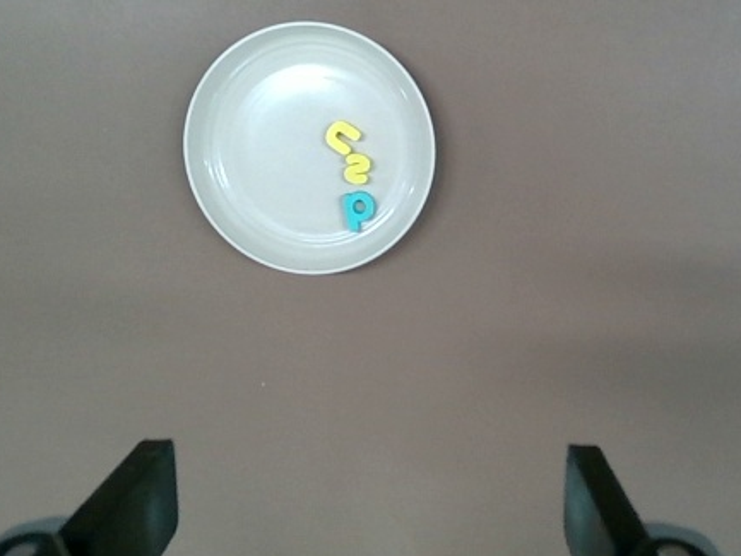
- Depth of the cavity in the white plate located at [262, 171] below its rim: 2 cm
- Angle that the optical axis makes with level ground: 73 deg
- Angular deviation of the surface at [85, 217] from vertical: 90 deg
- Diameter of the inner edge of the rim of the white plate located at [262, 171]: 19 cm
